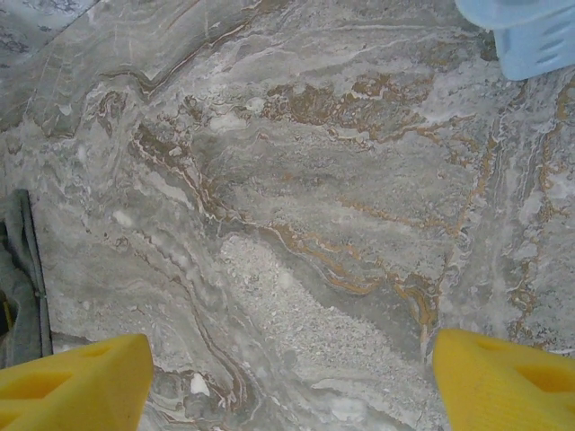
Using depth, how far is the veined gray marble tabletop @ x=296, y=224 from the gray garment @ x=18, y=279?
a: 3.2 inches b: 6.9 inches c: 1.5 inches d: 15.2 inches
d

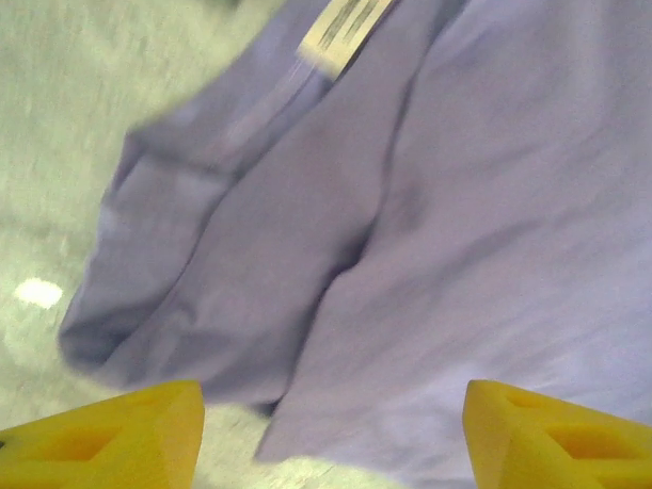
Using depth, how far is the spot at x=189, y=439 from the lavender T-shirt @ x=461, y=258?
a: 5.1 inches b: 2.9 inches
a

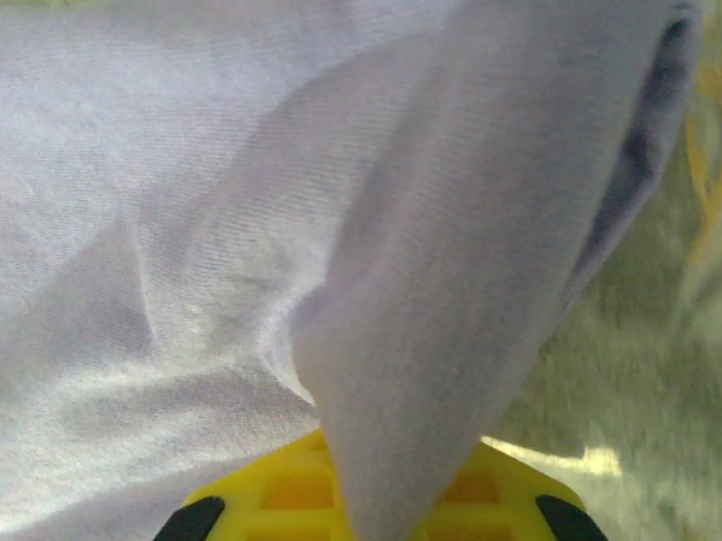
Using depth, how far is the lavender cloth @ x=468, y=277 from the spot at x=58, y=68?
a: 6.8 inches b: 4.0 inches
b

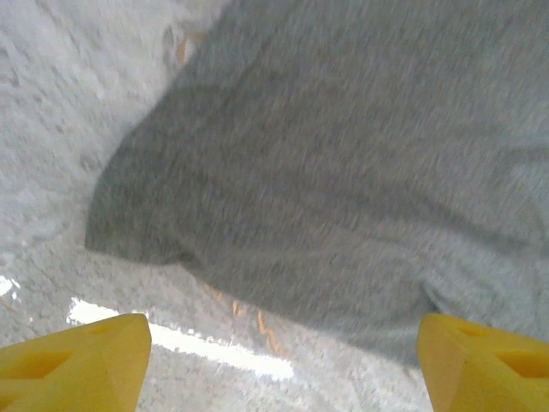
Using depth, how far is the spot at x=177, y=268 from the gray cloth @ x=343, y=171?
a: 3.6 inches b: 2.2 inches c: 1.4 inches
a

